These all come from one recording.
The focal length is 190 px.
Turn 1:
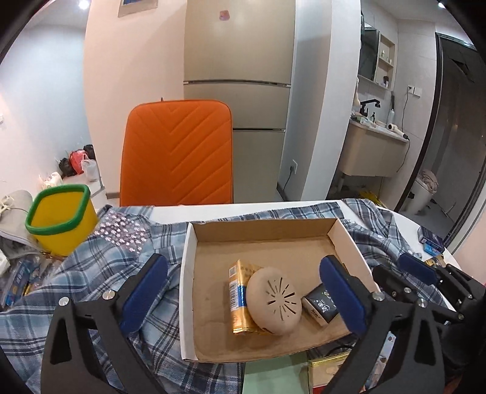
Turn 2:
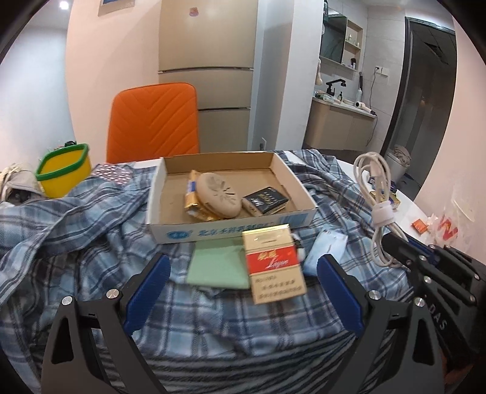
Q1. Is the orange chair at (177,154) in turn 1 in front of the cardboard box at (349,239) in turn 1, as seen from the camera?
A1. no

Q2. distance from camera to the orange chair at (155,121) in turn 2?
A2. 54.3 centimetres

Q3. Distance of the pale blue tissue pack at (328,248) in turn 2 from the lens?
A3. 21.9 centimetres

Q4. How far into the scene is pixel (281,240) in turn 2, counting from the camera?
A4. 20.6 centimetres

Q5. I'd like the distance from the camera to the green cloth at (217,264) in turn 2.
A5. 21.0 centimetres

